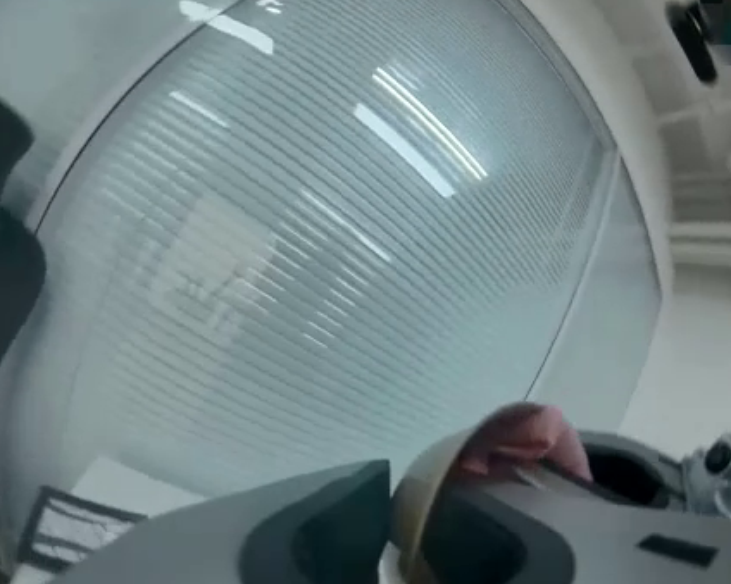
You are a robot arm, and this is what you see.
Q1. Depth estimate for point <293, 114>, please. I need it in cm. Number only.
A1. 39.6

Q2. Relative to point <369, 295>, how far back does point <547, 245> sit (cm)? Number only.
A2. 14.3

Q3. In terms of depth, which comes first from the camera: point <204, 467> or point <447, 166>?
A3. point <204, 467>

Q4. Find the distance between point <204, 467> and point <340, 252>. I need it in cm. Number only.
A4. 43.9

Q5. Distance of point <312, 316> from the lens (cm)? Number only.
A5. 42.0

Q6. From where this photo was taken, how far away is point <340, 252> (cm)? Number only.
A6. 43.2

